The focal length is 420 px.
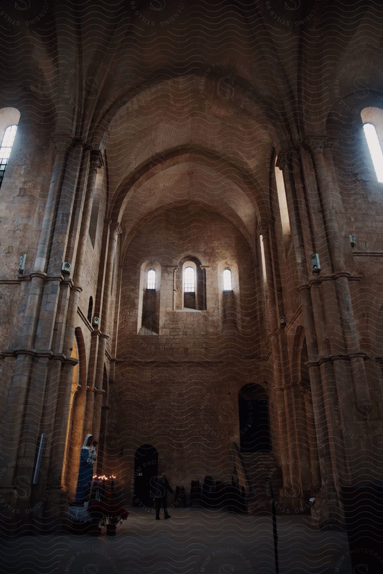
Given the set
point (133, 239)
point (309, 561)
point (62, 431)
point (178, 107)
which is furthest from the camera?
point (133, 239)

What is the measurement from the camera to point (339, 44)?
1153 cm

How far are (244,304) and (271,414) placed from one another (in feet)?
15.2

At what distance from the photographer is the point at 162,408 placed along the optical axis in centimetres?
1536

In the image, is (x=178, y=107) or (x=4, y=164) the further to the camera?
(x=178, y=107)

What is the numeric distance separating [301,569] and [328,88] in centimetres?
1155

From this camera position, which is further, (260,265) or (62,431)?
(260,265)

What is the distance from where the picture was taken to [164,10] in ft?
39.0

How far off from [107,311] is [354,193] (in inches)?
342

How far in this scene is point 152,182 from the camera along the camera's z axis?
17.3 metres

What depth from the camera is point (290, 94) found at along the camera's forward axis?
11.9 m

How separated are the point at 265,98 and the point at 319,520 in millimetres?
11145

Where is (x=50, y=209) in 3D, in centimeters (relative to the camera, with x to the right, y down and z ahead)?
(-347, -190, 1035)

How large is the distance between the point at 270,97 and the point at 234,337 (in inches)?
340

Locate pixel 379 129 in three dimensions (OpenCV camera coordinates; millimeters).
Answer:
(5429, -4564, 12204)

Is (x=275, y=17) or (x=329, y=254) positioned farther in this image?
(x=275, y=17)

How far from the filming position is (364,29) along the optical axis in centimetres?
1144

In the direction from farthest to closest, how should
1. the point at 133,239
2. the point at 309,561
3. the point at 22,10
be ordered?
the point at 133,239
the point at 22,10
the point at 309,561

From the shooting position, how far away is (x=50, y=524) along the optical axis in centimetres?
794

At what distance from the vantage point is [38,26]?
11407 mm

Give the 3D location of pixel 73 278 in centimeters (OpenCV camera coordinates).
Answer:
(-288, -21, 1036)

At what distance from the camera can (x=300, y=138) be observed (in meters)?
11.4

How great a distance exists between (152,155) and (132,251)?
4.16 metres
